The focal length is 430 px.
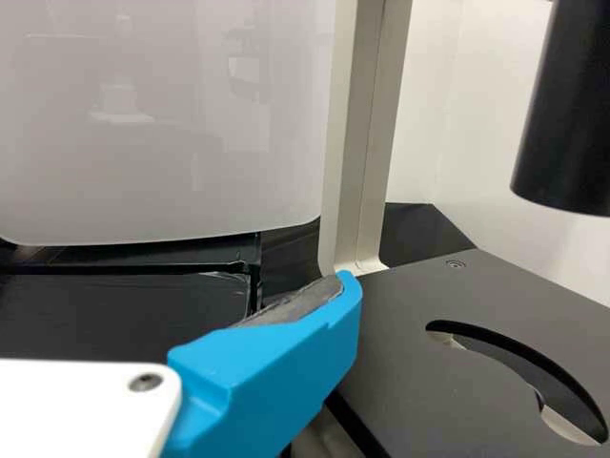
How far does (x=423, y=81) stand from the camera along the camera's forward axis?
76.6 cm

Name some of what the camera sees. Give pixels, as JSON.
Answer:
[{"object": "black stage", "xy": [458, 315]}]
